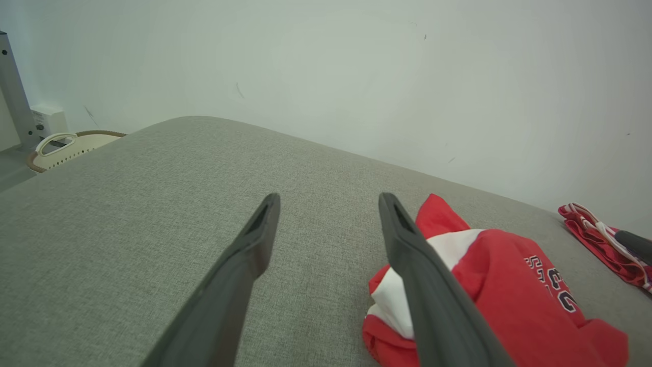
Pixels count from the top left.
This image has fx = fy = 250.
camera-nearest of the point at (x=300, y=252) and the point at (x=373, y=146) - the point at (x=300, y=252)
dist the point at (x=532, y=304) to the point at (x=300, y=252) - 16.4 centimeters
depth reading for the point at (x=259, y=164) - 33.1 centimeters
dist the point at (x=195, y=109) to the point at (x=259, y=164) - 40.7 centimeters
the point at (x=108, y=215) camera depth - 21.4 centimeters
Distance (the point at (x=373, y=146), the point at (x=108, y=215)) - 52.0 centimeters
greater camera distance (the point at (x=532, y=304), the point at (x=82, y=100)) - the point at (x=82, y=100)
